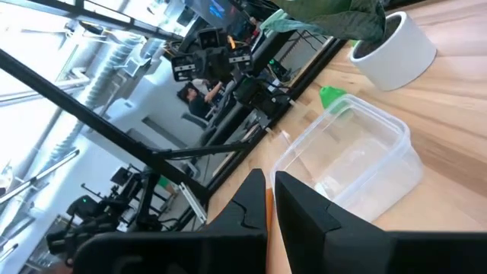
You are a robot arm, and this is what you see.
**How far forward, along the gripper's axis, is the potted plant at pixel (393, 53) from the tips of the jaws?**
27.2 centimetres

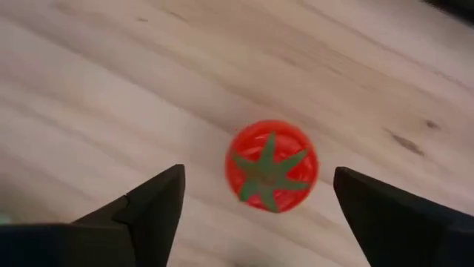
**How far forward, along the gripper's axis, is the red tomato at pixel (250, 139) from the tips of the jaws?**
2.8 centimetres

